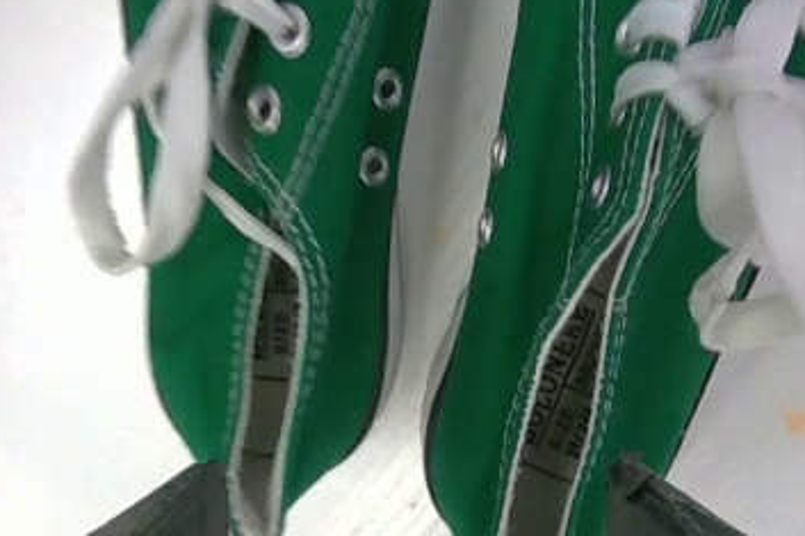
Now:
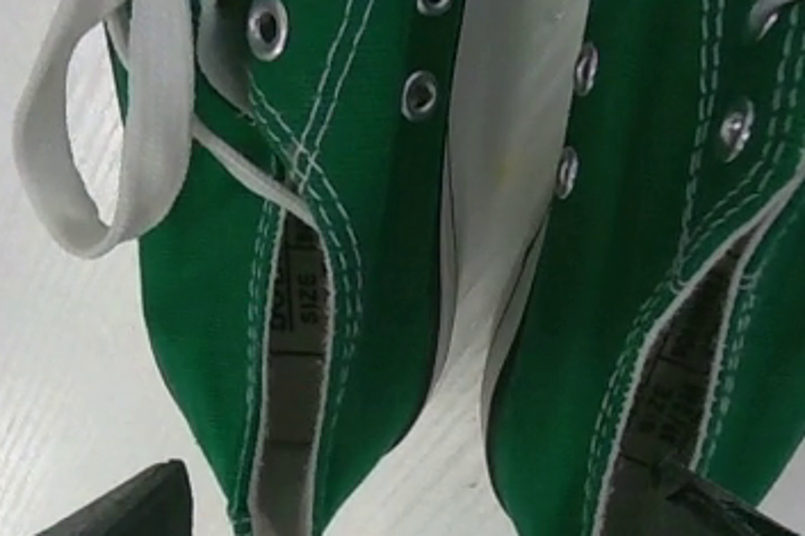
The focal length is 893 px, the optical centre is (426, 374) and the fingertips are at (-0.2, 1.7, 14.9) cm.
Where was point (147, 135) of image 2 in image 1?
[171, 180]
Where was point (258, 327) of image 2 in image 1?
[242, 340]
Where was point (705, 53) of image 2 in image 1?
[583, 139]
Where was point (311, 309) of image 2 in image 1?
[283, 341]
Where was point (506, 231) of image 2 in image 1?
[441, 289]
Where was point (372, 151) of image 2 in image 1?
[339, 201]
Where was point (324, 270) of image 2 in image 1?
[298, 293]
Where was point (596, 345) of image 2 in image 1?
[506, 358]
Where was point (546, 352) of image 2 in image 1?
[470, 368]
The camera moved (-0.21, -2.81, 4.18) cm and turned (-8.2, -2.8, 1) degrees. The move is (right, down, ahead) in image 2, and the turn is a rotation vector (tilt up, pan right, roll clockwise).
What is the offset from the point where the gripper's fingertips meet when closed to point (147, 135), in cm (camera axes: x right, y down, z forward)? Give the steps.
In image 1: (171, 180)
Lens distortion: small
Without the rotation = (171, 180) rotated by (8.2, 2.8, -1) degrees = (203, 49)
Shift in y = 49 - 135 = -86 px
Pixels from centre = 49 - 374 = -325 px
Depth = (focal length * move down - pixels from centre * move ahead) / shift = (893 * (-2.81) - (-325) * 4.18) / (-86) = (-2509.33 - (-1358.5)) / (-86) = -1150.83 / (-86) = 13.4 cm
Right of the camera = (x - centre x) * depth / focal length = (147 - 426) * 13.4 / 893 = -4.2 cm
Down from the camera = (y - centre y) * depth / focal length = (135 - 374) * 13.4 / 893 = -3.6 cm
Offset = (right, down, depth) - fingertips = (-4.2, -3.6, 13.4) - (-0.2, 1.7, 14.9) = (-4.0, -5.3, -1.5) cm
Is that point where the fingertips would close? no
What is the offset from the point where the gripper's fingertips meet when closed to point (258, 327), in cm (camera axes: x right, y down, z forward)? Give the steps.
In image 1: (242, 340)
Lens distortion: small
Without the rotation = (242, 340) rotated by (8.2, 2.8, -1) degrees = (283, 214)
Shift in y = 214 - 327 = -113 px
Pixels from centre = 214 - 374 = -160 px
Depth = (focal length * move down - pixels from centre * move ahead) / shift = (893 * (-2.81) - (-160) * 4.18) / (-113) = (-2509.33 - (-668.8)) / (-113) = -1840.53 / (-113) = 16.3 cm
Right of the camera = (x - centre x) * depth / focal length = (258 - 426) * 16.3 / 893 = -3.1 cm
Down from the camera = (y - centre y) * depth / focal length = (327 - 374) * 16.3 / 893 = -0.9 cm
Offset = (right, down, depth) - fingertips = (-3.1, -0.9, 16.3) - (-0.2, 1.7, 14.9) = (-2.9, -2.6, 1.4) cm
Is that point where the fingertips would close? no
